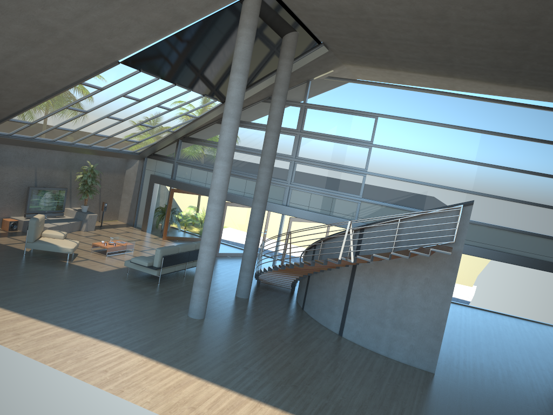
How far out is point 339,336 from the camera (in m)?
11.0

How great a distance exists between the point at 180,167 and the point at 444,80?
9858mm

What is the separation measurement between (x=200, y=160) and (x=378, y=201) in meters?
6.81

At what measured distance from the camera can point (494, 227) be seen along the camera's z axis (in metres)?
14.5

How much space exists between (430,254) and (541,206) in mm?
7610

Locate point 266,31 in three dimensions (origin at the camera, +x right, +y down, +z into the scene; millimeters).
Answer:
(-240, -4229, 11486)

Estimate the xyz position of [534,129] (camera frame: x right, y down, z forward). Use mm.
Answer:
(7684, -2304, 14240)

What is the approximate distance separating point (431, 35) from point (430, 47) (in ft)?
3.12

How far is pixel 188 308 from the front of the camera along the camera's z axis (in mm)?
10960

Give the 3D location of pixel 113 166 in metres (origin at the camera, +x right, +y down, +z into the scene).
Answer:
(-6.56, -1.66, 19.30)

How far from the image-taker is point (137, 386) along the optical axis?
713cm

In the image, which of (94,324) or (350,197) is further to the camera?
(350,197)

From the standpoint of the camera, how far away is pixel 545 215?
14300 mm

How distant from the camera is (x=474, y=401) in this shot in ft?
29.1

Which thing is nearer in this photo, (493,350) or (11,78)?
(11,78)

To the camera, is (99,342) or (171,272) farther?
(171,272)

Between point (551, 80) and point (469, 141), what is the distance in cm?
276

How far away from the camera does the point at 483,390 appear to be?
944 cm

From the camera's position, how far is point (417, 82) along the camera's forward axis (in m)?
16.0

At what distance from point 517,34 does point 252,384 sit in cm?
857

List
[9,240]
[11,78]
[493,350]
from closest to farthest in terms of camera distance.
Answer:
[11,78] → [493,350] → [9,240]

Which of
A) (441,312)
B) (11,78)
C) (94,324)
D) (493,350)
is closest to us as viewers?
(94,324)

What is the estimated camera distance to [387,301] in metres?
10.3
